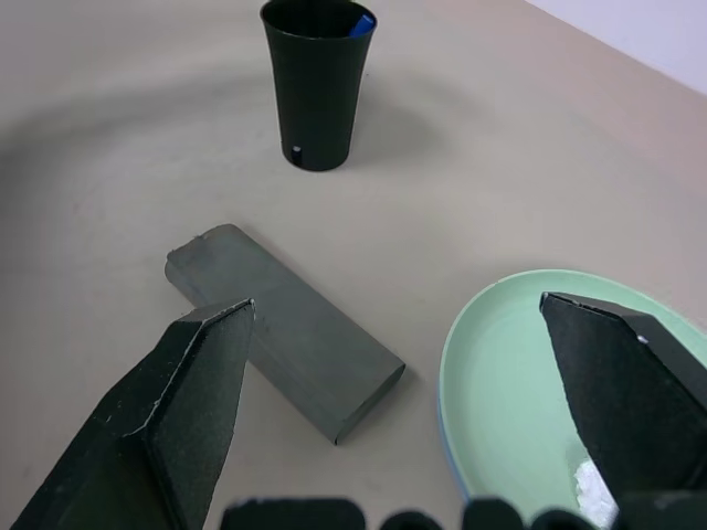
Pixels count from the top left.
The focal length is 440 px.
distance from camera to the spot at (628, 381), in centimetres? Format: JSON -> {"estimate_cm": 6.8}
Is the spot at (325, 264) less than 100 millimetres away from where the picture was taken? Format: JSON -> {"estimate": false}
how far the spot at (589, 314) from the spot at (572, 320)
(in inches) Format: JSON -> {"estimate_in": 0.2}
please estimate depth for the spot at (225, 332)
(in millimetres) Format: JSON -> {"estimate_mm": 79}
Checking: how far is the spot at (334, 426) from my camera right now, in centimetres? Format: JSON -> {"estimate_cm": 17.0}
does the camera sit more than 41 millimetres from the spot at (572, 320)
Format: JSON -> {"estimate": true}
